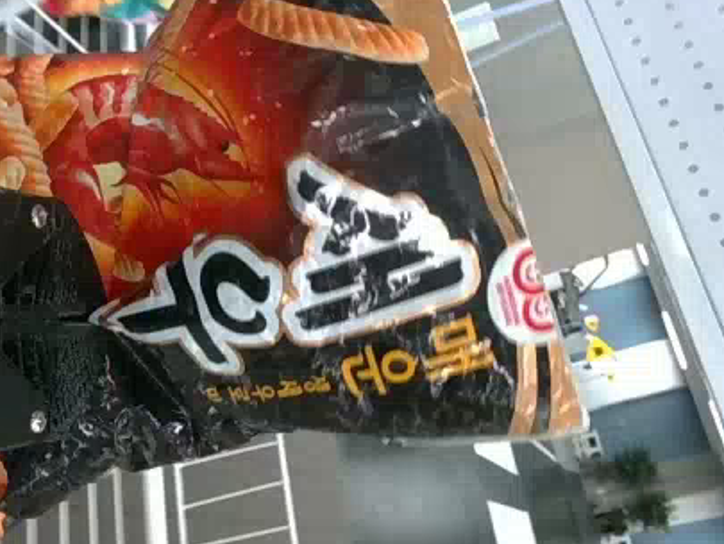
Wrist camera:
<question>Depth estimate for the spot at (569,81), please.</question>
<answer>159.3 cm</answer>
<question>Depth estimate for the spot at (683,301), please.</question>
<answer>37.1 cm</answer>
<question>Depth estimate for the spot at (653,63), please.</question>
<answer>43.1 cm</answer>
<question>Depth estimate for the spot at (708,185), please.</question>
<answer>39.1 cm</answer>
